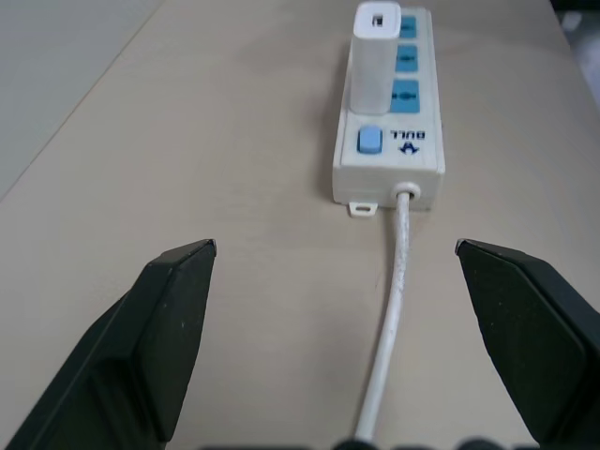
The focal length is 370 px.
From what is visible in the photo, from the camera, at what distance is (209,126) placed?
0.874 feet

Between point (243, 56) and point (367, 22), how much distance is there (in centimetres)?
16.1

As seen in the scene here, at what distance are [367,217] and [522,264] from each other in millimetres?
139

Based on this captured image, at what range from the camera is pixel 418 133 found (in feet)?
0.653

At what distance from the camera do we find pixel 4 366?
181mm

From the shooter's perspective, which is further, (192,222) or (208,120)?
(208,120)

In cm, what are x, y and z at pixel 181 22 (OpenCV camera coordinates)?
(-11.6, -20.1, 35.7)

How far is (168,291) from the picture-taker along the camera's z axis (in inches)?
2.74

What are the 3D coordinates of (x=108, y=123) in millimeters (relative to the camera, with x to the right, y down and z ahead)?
(-146, -79, 278)

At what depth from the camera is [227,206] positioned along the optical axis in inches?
8.88

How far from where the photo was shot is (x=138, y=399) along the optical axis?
6.2 cm

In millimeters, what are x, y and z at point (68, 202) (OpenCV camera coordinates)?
(-150, -15, 236)

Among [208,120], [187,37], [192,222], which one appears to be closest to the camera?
[192,222]

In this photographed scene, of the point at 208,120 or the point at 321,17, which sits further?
the point at 321,17

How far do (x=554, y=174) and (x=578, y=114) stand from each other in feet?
0.205

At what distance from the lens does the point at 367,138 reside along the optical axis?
0.195 metres

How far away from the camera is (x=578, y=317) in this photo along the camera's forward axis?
0.206ft

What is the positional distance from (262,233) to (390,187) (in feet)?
0.250

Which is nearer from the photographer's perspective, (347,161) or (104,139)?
(347,161)

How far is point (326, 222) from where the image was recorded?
0.213 meters

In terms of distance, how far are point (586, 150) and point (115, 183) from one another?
305 millimetres

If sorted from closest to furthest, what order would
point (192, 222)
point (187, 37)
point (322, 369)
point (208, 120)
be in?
point (322, 369), point (192, 222), point (208, 120), point (187, 37)

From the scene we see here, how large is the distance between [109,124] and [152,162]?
0.203ft
